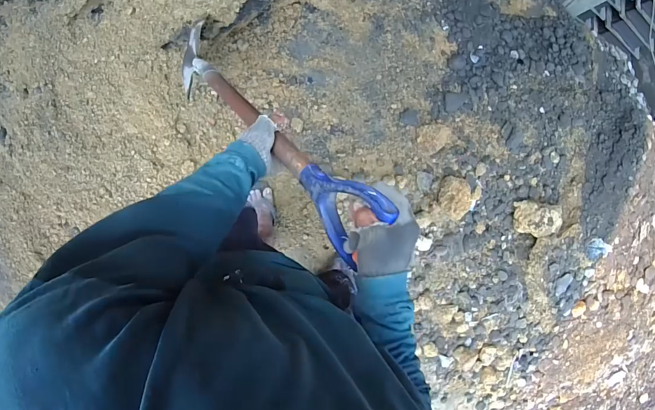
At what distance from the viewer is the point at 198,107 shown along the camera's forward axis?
115.6 cm

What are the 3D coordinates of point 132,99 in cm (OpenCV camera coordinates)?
(-63.5, -34.9, 105.3)

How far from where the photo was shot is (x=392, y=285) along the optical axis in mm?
440

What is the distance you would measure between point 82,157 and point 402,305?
1166 millimetres

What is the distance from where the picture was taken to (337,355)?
28.9 centimetres

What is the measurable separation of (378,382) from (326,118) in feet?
3.85

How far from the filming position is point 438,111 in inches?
53.82

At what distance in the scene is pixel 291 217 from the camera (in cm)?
133.9

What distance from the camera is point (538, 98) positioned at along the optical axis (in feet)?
4.07

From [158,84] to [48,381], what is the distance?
3.748ft

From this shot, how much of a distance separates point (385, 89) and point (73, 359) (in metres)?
1.36

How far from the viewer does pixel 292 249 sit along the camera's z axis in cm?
134.1

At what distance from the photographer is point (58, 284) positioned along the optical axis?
0.17 metres

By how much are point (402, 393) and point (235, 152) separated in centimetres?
41.3

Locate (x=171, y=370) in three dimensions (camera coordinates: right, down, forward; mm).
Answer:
(-77, 86, 162)

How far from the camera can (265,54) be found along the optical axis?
124.1 cm

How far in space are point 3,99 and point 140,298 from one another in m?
1.37

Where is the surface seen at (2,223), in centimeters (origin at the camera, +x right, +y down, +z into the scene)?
(-130.6, 9.7, 105.4)
